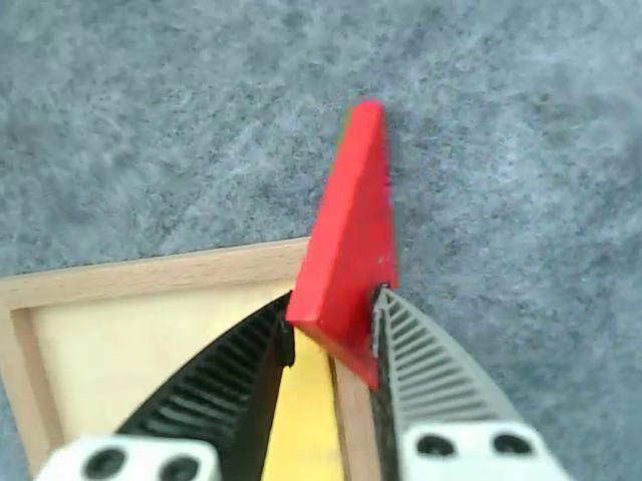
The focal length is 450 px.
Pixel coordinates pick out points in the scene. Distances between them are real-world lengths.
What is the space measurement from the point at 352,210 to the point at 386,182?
0.02m

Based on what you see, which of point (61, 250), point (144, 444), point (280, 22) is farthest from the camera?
point (61, 250)

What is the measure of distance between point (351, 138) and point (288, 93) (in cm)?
2.5

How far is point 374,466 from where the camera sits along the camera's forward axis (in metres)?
0.15

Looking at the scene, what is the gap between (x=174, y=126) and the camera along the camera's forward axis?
0.459 feet

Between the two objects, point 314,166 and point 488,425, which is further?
point 314,166

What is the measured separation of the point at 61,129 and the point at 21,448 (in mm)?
120

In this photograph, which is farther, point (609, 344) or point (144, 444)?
point (609, 344)

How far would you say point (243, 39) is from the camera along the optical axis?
0.13 meters

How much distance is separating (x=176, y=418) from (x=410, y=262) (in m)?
0.08

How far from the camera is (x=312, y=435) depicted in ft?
0.49

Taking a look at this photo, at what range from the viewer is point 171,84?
0.14m

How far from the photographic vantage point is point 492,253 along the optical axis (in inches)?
5.40

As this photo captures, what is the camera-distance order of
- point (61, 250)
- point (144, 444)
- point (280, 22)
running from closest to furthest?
point (144, 444)
point (280, 22)
point (61, 250)

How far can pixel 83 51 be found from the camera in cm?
13.8

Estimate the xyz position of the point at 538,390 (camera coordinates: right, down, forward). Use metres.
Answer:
(0.069, 0.048, 0.144)

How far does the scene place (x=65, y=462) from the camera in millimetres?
69

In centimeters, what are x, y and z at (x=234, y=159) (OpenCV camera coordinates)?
(-2.7, -2.5, 14.0)

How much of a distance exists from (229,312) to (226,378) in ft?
0.17

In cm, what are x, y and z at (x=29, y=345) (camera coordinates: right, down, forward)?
(-10.0, 3.7, 15.7)

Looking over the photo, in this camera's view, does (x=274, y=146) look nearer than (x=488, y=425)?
No

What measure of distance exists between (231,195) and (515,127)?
0.09m

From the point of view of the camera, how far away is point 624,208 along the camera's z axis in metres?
0.13
